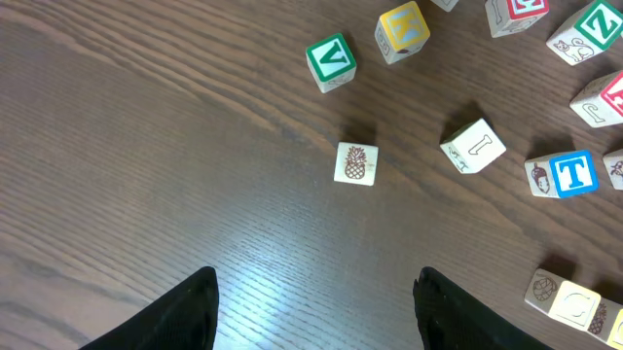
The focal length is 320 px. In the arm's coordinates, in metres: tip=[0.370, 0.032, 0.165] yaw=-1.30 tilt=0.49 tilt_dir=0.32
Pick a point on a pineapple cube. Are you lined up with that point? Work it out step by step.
Pineapple cube: at (355, 164)
Going straight down, the gripper lands at: (316, 223)
Error right in the image ≈ 0.029 m
Error up in the image ≈ 0.047 m
Image right, in the arm's axes = (cos(yaw), sin(yaw)) = (cos(-1.30), sin(-1.30)) = (0.267, -0.964)
Image up, in the arm's axes = (-sin(yaw), cos(yaw)) = (0.964, 0.267)
Move = error right · image right + error up · image up = 0.029 · (0.267, -0.964) + 0.047 · (0.964, 0.267) = (0.053, -0.015) m
Goal = tip + move = (0.370, 0.032) + (0.053, -0.015) = (0.423, 0.017) m
Length of the move = √(0.053² + (-0.015)²) = 0.055 m
Lined up (within 0.02 m)? 0.055 ≥ 0.02, so no
